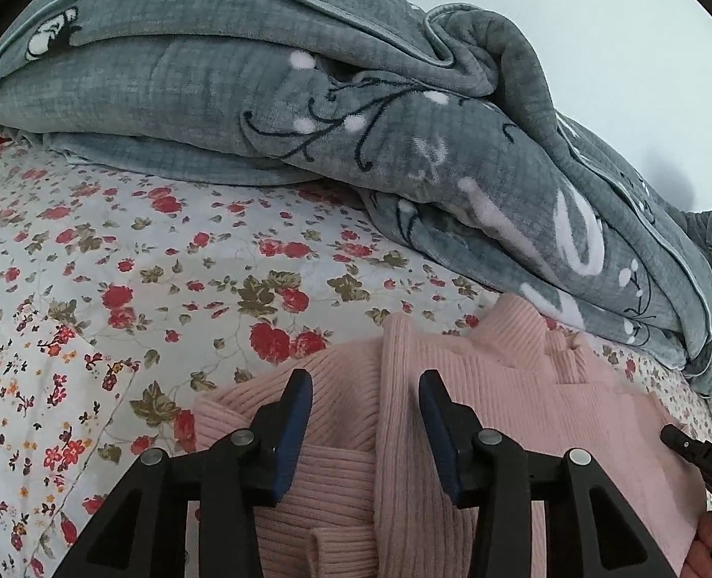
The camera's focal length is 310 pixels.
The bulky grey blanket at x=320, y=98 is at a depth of 187mm.
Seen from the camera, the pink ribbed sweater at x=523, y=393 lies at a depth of 150mm.
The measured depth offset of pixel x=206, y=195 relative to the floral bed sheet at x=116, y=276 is 82mm.
